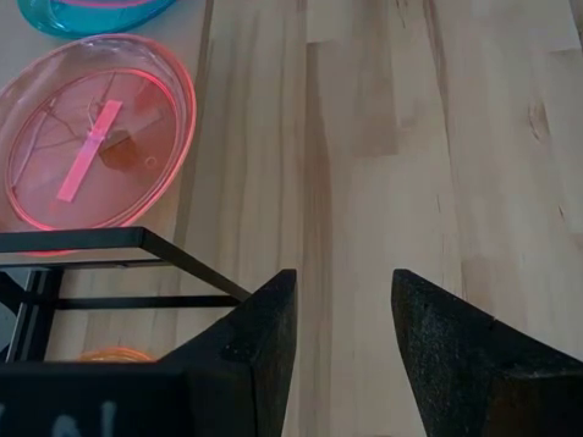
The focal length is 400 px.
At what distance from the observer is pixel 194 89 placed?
24.9 centimetres

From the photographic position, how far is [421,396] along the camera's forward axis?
0.09 meters

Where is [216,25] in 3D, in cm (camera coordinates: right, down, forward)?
(-9.0, -23.6, 48.8)

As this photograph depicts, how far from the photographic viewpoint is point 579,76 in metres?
0.36

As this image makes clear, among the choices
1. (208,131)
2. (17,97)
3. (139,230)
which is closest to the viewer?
(139,230)

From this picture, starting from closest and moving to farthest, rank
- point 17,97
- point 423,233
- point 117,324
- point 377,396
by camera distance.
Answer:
point 17,97 → point 377,396 → point 423,233 → point 117,324

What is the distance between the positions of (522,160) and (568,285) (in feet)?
0.38

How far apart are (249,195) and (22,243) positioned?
0.21 metres

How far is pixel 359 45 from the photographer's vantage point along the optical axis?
43.1cm

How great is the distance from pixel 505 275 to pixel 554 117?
0.16 m

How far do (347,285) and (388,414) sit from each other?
107 millimetres

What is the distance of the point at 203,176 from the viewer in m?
0.41

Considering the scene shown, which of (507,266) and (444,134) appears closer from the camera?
(507,266)

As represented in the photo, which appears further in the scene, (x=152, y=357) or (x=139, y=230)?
(x=152, y=357)

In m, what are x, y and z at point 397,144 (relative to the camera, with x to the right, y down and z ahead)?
(0.104, -0.072, 0.380)

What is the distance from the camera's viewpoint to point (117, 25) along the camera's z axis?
0.934ft

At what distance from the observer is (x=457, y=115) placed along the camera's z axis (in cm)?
37.6

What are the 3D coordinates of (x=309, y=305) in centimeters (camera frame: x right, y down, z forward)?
(1.6, 7.6, 34.5)

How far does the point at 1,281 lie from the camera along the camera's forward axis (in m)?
0.34

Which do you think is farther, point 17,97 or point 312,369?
point 312,369

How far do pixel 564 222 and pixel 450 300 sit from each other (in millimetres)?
310

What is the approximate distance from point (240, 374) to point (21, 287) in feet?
1.28

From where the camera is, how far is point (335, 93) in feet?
1.36
